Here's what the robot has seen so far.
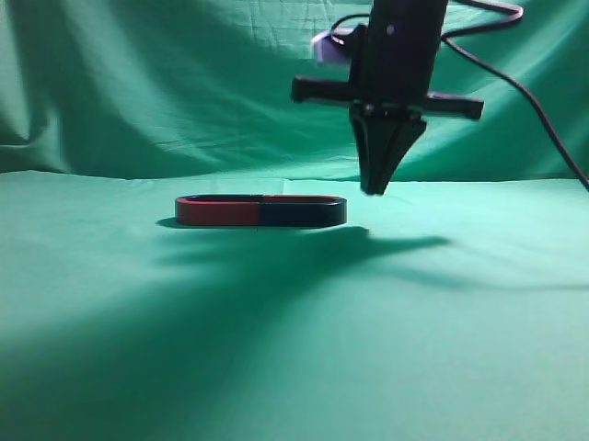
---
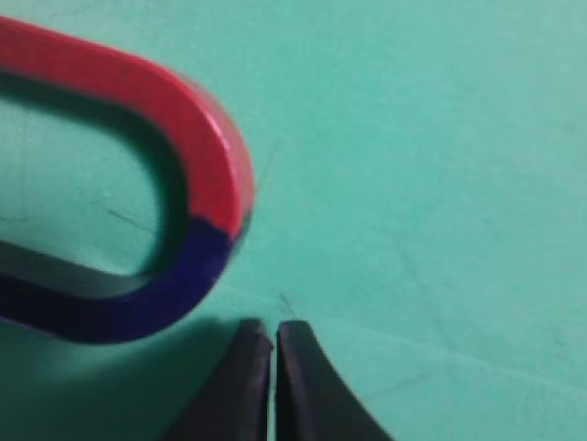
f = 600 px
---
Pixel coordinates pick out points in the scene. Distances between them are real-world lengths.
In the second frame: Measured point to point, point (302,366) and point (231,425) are 19 mm apart.
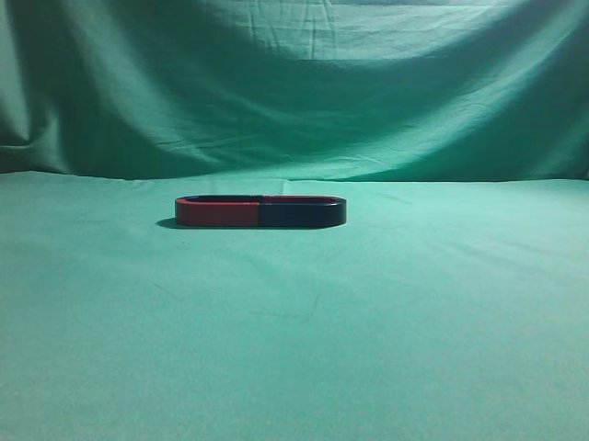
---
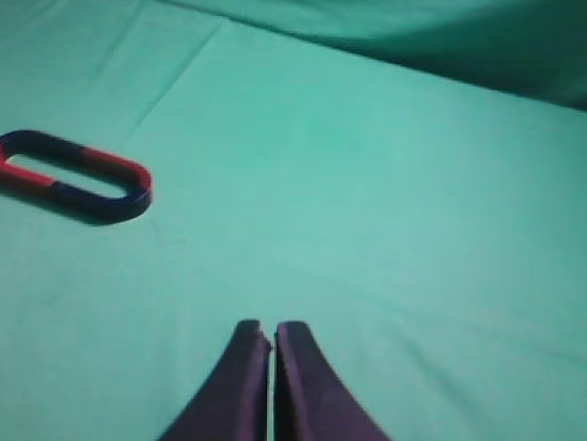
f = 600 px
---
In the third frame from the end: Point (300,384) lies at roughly 90 mm from the camera.
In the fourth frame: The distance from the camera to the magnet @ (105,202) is 527 mm.
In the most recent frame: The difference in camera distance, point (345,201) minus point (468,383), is 128 mm.
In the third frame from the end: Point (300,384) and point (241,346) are 15 mm apart.
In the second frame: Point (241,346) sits 102 mm from the camera.
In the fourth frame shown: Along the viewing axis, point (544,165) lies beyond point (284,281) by 171 mm.
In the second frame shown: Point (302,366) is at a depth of 95 mm.
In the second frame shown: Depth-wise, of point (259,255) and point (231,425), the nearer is point (231,425).
